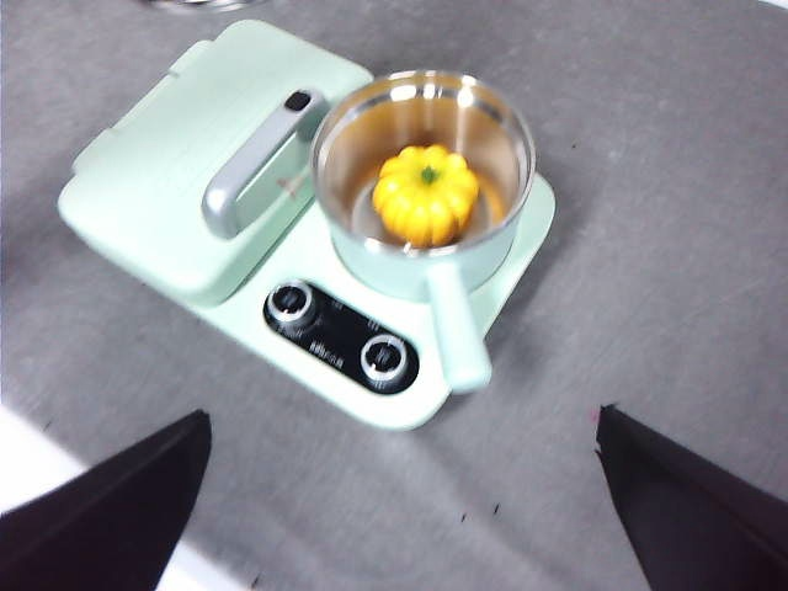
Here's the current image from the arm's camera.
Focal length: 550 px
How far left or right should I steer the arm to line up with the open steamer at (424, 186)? 0.015 m right
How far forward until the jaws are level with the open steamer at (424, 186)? about 0.307 m
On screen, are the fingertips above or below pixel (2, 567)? above
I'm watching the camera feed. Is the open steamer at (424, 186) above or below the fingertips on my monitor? above
